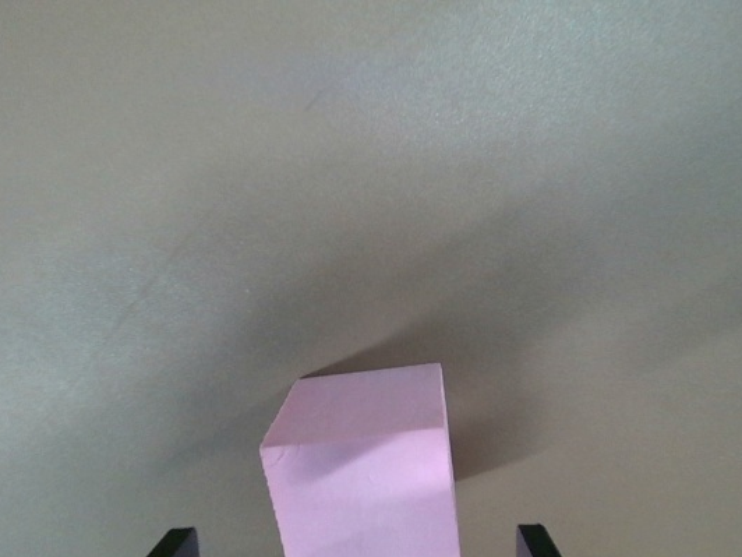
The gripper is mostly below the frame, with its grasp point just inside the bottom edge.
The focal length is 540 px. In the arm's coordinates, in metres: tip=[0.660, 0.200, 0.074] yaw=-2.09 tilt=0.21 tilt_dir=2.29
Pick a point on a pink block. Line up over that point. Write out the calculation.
Pink block: at (356, 447)
Spot straight below the gripper: (368, 489)
Offset right in the picture ≈ -0.004 m
Offset up in the picture ≈ 0.016 m
Picture right, in the arm's axes = (cos(yaw), sin(yaw)) = (cos(-2.09), sin(-2.09)) = (-0.496, -0.868)
Picture up, in the arm's axes = (-sin(yaw), cos(yaw)) = (0.868, -0.496)
Move = offset right * picture right + offset up * picture up = -0.004 * (-0.496, -0.868) + 0.016 * (0.868, -0.496) = (0.016, -0.004) m
New position = tip + move = (0.660, 0.200) + (0.016, -0.004) = (0.676, 0.196) m
Length of the move = sqrt(0.016^2 + (-0.004)^2) = 0.016 m
Lined up already (within 0.02 m)? 0.016 < 0.02, so yes
